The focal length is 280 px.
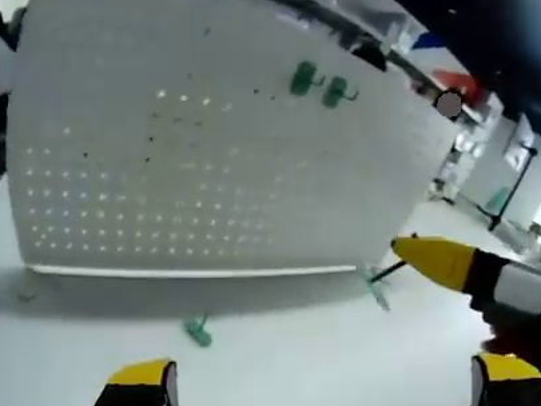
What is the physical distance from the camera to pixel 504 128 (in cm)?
380.8

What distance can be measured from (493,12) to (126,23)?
3.40 meters

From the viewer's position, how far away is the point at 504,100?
3.67m

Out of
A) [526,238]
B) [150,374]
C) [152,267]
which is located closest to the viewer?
[150,374]

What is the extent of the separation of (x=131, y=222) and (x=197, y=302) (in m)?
0.14

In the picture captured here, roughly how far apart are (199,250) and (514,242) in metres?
3.52

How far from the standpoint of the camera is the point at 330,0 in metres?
1.96

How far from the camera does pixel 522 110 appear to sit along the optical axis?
349.8 centimetres

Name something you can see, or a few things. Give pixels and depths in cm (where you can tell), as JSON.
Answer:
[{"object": "held hook", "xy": [376, 291]}, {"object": "white pegboard mounting plate", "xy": [185, 156], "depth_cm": 32.5}]

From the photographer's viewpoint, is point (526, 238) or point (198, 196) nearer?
point (198, 196)

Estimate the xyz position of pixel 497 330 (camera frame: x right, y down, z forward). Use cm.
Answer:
(14.2, 8.0, 12.4)

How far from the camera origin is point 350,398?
0.981 feet

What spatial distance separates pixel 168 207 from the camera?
0.35m

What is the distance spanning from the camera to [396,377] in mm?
345

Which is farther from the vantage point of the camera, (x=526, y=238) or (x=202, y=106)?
(x=526, y=238)

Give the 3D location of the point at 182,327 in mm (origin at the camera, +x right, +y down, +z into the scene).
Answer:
(-121, 158, 335)

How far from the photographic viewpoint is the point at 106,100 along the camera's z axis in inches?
9.98

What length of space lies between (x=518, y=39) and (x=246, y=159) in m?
3.68
